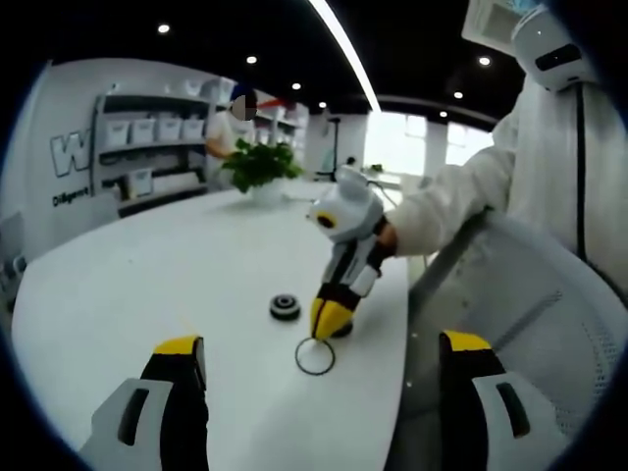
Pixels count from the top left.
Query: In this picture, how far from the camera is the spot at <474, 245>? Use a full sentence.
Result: In this image, the depth of the spot at <474, 245> is roughly 254 mm.
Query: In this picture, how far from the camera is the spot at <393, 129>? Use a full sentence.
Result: In this image, the depth of the spot at <393, 129> is roughly 4475 mm.
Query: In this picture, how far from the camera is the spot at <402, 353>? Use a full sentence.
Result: In this image, the depth of the spot at <402, 353> is roughly 216 mm.
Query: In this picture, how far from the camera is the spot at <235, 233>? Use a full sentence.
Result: In this image, the depth of the spot at <235, 233> is roughly 569 mm.
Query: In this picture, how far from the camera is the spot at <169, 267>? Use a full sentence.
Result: In this image, the depth of the spot at <169, 267> is roughly 358 mm.
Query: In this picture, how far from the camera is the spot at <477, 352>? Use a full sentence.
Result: In this image, the depth of the spot at <477, 352> is roughly 65 mm.
